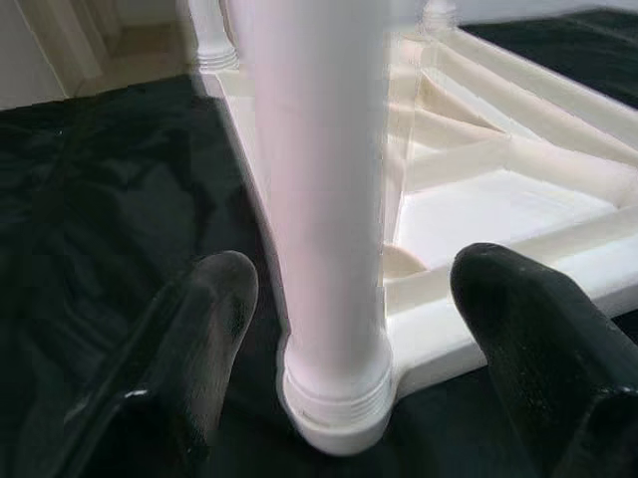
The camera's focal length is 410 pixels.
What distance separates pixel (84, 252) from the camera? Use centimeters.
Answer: 26.2 centimetres.
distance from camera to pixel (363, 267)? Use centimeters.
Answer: 10.2 centimetres.
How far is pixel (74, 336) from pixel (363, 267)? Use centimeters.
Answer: 18.1 centimetres.
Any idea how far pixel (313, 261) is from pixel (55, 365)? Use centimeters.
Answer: 17.2 centimetres.
